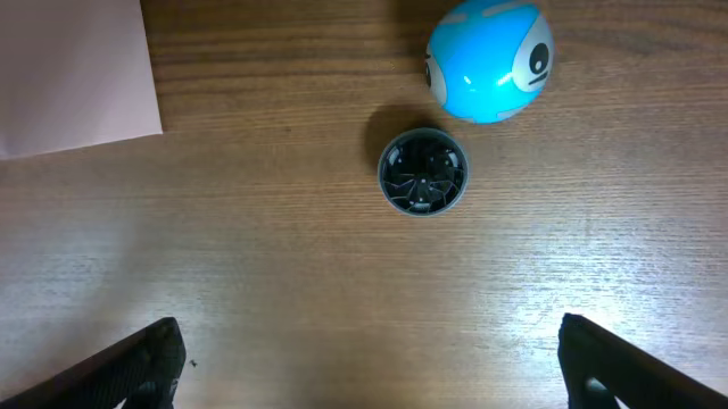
(1) To push the blue ball seen at column 489, row 57 away from the gripper, which side of it should your hand go on, left or right, as seen from the camera?
Options: left | right
Solution: left
(2) Would the NumPy slice img[:, img.shape[1] // 2:] include the blue ball seen at column 489, row 57?
Options: no | yes
Solution: yes
